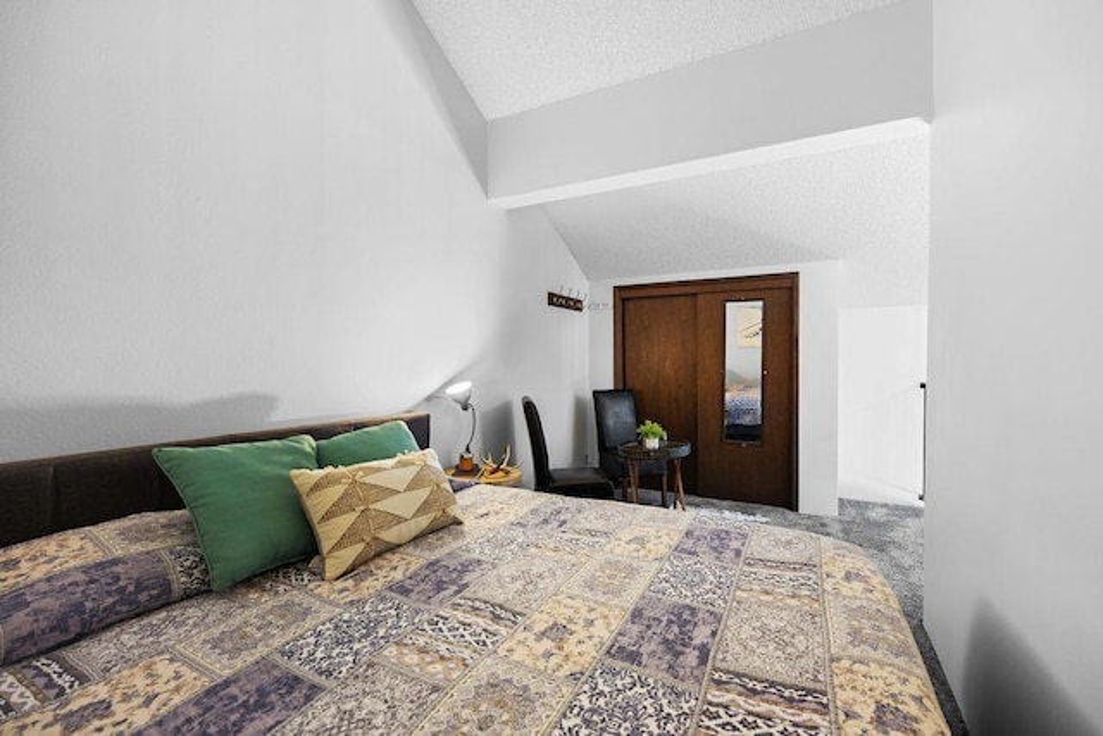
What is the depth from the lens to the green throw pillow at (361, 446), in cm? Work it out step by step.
Edges: (316, 460), (414, 435)
Physical size parallel to the image plane ≈ 38.2 cm
Size in the image = √((414 − 316)² + (460 − 435)²) = 101 px
Focal length ≈ 480 px
Distance = focal length × physical size ÷ size in the image = 480 × 38.2 ÷ 101 = 181.5 cm
